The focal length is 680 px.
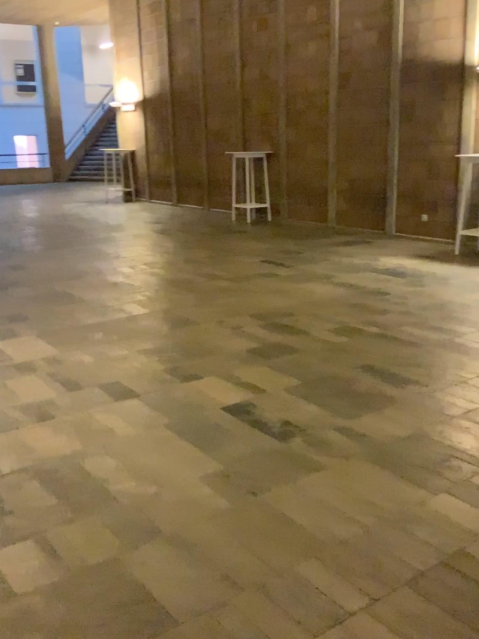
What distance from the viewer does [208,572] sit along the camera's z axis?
241 centimetres

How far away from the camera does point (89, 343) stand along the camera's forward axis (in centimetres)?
489

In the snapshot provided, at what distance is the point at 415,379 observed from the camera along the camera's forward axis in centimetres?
415

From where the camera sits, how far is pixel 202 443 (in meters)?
3.39

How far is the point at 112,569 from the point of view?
243 cm

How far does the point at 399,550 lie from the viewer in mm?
2499

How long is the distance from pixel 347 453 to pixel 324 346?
156 cm

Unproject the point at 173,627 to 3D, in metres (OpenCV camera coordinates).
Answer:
(-0.20, 0.95, 2.15)

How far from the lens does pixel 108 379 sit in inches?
168

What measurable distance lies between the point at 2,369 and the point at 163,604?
8.54 feet

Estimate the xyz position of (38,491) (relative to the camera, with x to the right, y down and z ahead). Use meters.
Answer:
(-0.86, 0.74, 2.98)

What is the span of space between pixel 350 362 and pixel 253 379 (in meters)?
0.68

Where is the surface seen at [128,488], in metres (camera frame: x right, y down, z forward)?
(-0.48, 0.73, 2.98)

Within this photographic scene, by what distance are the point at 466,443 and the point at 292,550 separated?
48.7 inches

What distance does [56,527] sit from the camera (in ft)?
8.87

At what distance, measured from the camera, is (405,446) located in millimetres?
3303
